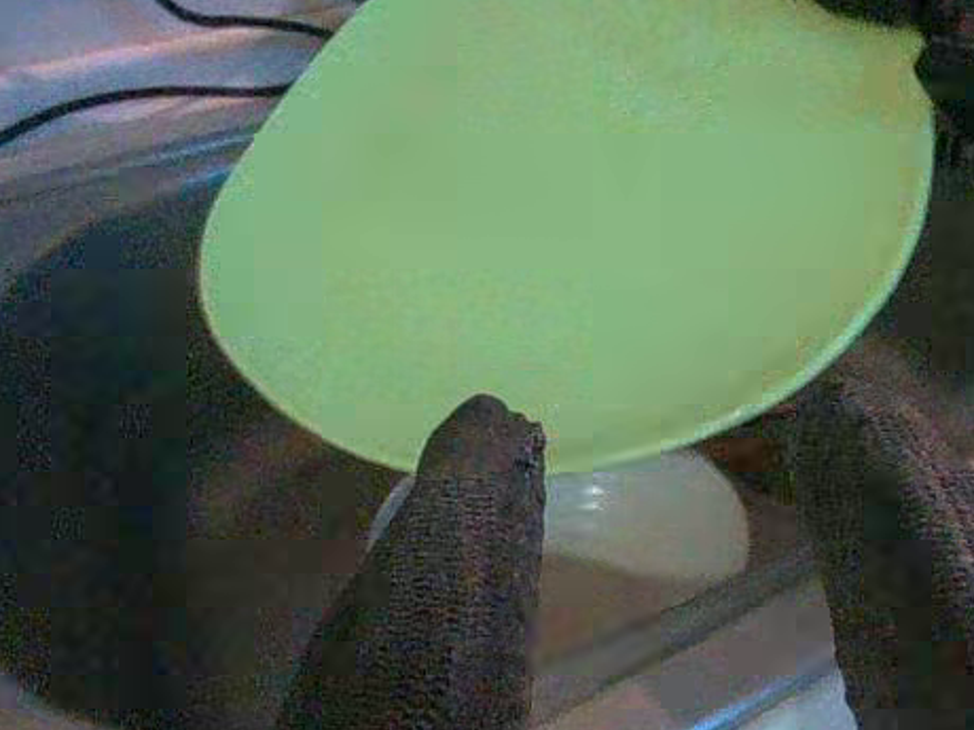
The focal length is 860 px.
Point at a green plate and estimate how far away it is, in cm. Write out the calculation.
Location: (589, 178)
Edge pixels: (317, 430), (801, 0)
Size in the image = sqrt((801 - 317)**2 + (430 - 0)**2) = 647 px
True size ~ 17.7 cm
Distance = focal length * true size / size in the image = 860 * 17.7 / 647 = 23.5 cm
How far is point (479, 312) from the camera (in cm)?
24.0
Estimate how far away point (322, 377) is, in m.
0.231
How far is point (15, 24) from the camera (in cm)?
40.7
